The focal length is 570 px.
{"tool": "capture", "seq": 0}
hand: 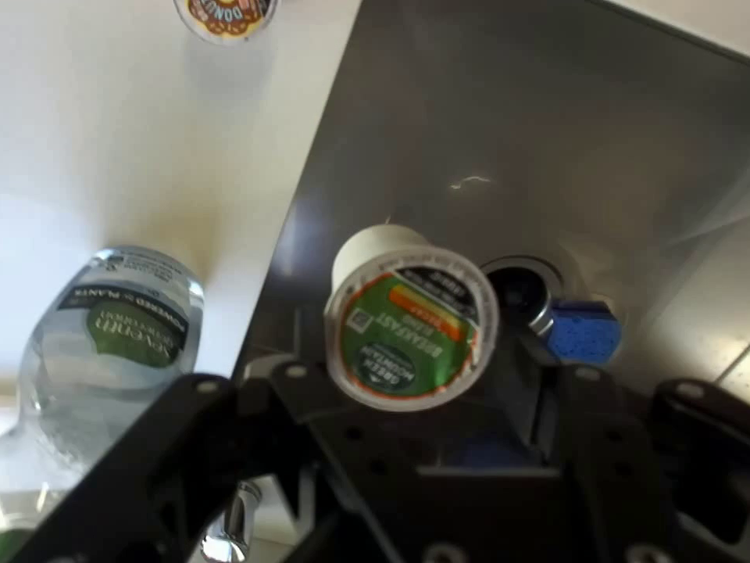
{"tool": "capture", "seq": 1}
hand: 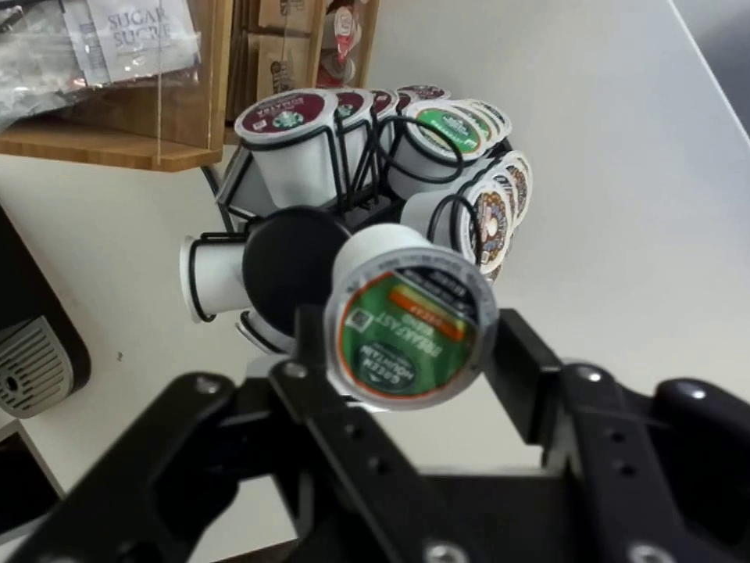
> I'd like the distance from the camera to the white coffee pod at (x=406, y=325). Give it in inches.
In camera coordinates, the white coffee pod at (x=406, y=325) has a depth of 6.3 in.
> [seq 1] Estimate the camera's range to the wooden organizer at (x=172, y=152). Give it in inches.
The range from the camera to the wooden organizer at (x=172, y=152) is 13.2 in.
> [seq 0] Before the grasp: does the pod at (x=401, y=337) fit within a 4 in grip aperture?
Yes.
